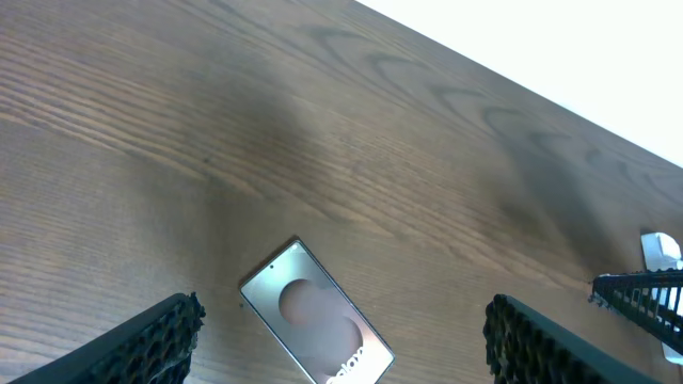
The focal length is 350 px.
<question>Which is further into the scene, point (76, 301) or point (91, 77)? Answer in JSON.</question>
<answer>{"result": "point (91, 77)"}</answer>
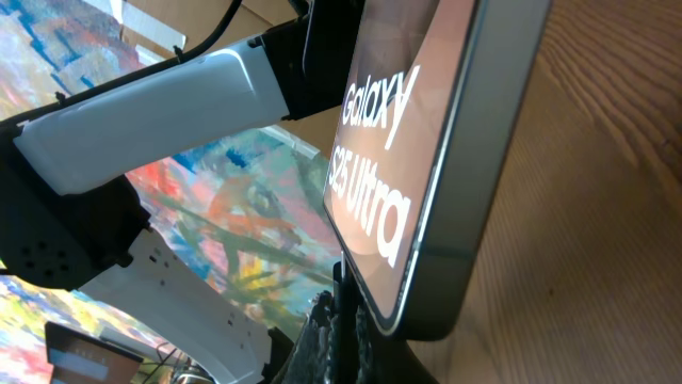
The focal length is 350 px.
<question>Which is further into the scene, point (181, 193) or point (552, 258)? Answer in JSON.</question>
<answer>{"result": "point (181, 193)"}</answer>
